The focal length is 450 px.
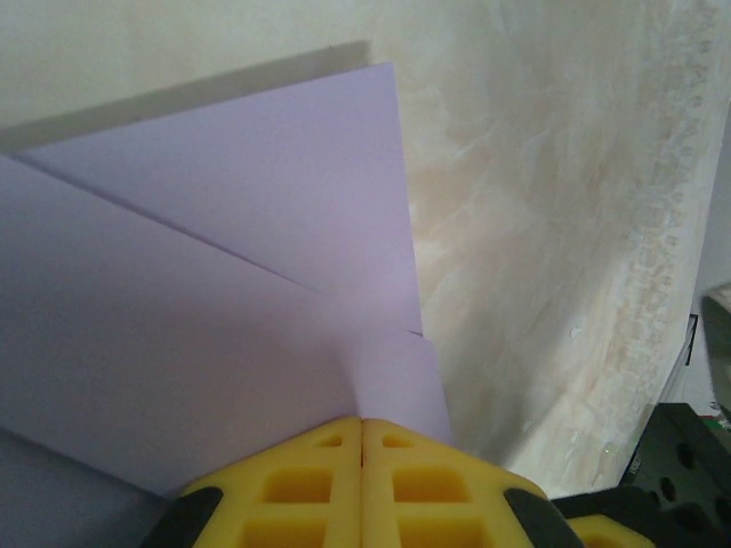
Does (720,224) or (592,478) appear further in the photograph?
(720,224)

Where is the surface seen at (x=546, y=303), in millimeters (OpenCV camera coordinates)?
(72, 10, 171)

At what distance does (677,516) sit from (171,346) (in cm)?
12.9

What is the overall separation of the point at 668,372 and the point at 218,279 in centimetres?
58.2

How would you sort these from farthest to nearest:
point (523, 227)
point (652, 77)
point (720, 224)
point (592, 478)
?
point (720, 224), point (592, 478), point (652, 77), point (523, 227)

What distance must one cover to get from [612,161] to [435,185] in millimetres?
142

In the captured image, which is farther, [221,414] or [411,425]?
[411,425]

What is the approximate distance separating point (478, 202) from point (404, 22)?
5.0 centimetres

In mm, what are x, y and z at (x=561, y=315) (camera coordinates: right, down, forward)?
(85, 16, 186)

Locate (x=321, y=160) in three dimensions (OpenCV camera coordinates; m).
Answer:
(-0.006, -0.020, 0.075)

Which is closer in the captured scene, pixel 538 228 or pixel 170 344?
pixel 170 344

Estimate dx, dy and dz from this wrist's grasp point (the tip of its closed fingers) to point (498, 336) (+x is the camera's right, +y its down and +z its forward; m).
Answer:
(0.044, -0.016, 0.050)

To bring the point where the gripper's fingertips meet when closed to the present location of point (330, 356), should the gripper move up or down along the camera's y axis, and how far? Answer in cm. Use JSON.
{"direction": "up", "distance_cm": 1.9}

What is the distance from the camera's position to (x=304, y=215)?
7.5 cm

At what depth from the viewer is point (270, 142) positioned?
0.224ft

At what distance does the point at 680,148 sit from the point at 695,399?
1.631ft

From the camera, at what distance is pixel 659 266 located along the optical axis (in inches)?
13.26

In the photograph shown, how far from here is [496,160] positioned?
12.2 cm

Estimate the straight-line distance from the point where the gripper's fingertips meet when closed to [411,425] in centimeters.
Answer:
2.1

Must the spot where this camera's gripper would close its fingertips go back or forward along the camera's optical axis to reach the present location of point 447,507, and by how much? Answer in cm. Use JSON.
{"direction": "back", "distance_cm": 3.4}

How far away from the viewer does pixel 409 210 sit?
0.098m

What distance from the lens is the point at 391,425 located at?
0.284ft

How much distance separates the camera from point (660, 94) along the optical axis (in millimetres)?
243

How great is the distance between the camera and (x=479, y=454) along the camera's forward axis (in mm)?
150

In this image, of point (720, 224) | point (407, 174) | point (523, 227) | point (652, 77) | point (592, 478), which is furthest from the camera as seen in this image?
point (720, 224)

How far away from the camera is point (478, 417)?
0.144 metres

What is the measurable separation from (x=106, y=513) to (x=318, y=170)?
59 mm
